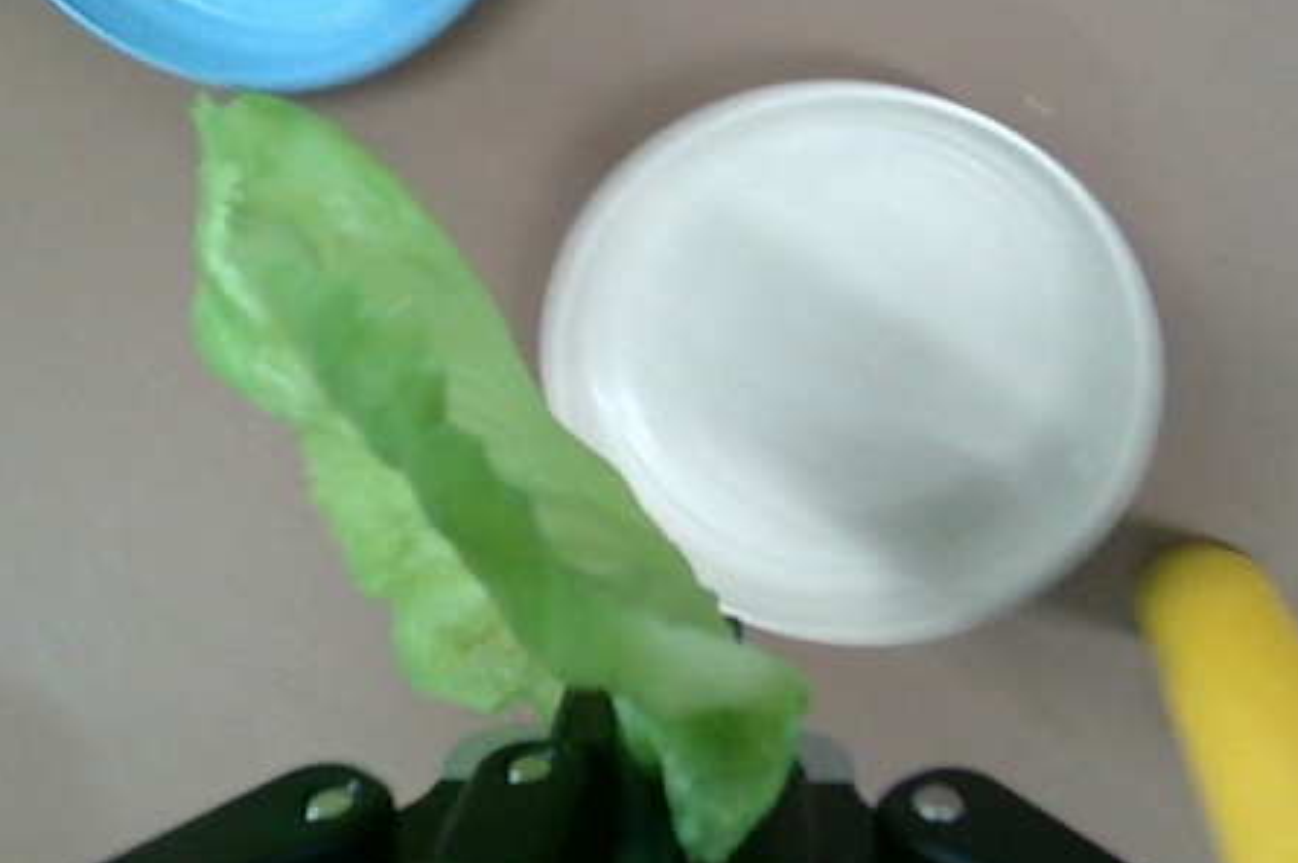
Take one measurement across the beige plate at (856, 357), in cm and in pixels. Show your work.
Physical size: about 19.9 cm
Edges: (669, 125), (1060, 576)
Size in pixels = sqrt((1060 - 669)^2 + (576 - 125)^2) = 597 px
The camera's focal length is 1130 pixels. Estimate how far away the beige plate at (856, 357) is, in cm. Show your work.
Depth = focal length * physical size / size in pixels = 1130 * 19.9 / 597 = 37.7 cm
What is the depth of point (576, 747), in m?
0.12
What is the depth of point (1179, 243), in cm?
36.8
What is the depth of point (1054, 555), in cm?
37.8
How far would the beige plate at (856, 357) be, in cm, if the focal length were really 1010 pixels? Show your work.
Depth = focal length * physical size / size in pixels = 1010 * 19.9 / 597 = 33.7 cm
